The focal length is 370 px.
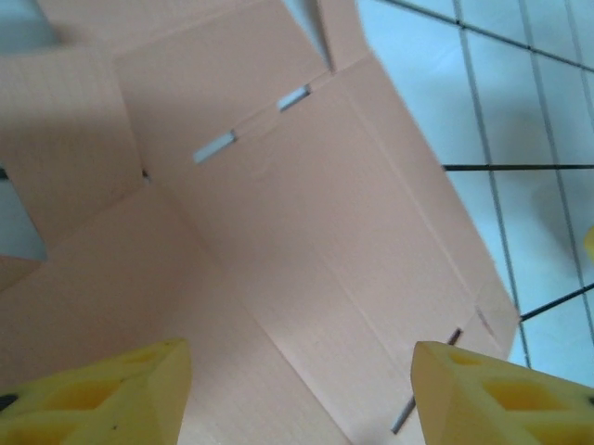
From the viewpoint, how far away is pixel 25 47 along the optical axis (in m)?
0.11

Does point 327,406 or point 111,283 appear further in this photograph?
point 327,406

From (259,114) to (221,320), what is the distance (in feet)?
0.27

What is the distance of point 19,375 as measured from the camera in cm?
9.9

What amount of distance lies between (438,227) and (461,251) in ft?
0.07

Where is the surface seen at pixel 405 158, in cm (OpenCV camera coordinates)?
(5.9, -3.6, 19.7)

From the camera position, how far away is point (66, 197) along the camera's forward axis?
0.11 m

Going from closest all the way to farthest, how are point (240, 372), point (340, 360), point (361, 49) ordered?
point (240, 372)
point (340, 360)
point (361, 49)

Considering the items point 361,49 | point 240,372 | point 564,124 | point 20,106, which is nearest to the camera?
point 20,106

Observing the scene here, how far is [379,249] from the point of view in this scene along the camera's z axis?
0.18 metres

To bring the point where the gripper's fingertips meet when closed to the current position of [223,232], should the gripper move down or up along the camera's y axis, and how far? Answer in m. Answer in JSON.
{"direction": "up", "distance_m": 0.031}

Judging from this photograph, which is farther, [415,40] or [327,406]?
[415,40]

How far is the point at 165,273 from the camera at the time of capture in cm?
12.3

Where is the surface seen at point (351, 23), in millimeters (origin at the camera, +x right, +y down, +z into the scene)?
(29, -105, 190)

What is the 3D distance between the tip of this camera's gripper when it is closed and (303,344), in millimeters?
55

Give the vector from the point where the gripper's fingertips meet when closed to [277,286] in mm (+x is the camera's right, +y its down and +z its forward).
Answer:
(-9, -10, 51)

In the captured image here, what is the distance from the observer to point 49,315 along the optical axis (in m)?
0.10

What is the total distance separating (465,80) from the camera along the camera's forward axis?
241 millimetres

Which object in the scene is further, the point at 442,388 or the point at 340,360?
the point at 340,360

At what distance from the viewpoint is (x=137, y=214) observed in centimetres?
12.1

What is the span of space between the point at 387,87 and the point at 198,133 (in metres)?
0.11

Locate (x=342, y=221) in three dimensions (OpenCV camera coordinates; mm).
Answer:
(22, -2, 167)

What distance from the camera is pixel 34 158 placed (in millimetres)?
108

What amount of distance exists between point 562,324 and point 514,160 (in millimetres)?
123

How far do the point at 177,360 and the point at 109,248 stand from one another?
0.05 meters

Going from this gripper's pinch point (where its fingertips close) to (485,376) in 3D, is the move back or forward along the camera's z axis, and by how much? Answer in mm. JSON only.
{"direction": "back", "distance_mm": 23}

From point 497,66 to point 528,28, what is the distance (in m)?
0.08
